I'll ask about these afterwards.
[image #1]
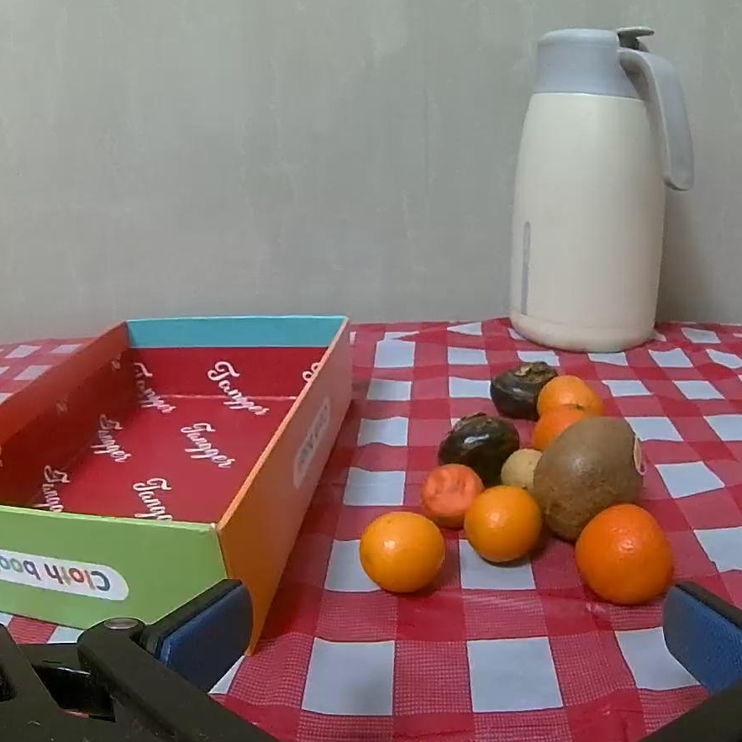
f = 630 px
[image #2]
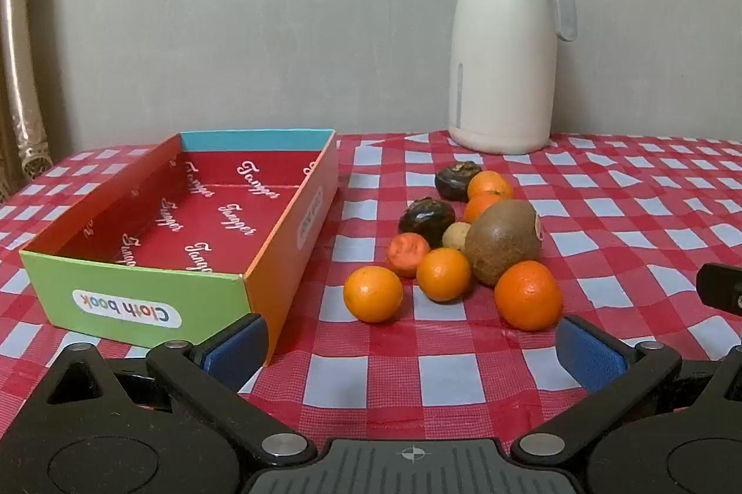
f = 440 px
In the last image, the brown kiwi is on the right.
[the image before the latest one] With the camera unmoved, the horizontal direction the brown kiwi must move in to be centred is left.
